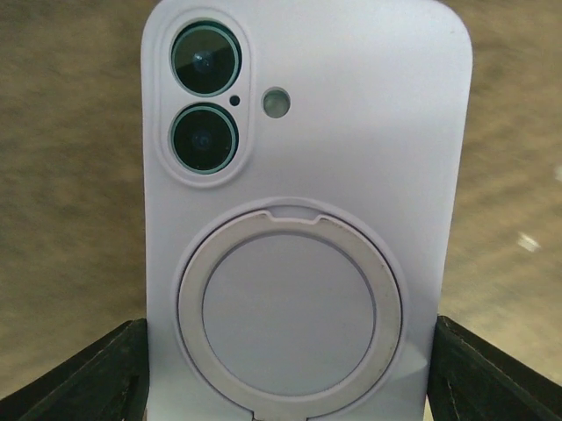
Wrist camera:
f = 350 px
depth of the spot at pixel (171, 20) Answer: about 3in
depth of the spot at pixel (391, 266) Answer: about 3in
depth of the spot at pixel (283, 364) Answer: about 3in
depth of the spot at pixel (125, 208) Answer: about 4in
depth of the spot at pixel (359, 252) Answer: about 3in
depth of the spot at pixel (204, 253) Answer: about 3in
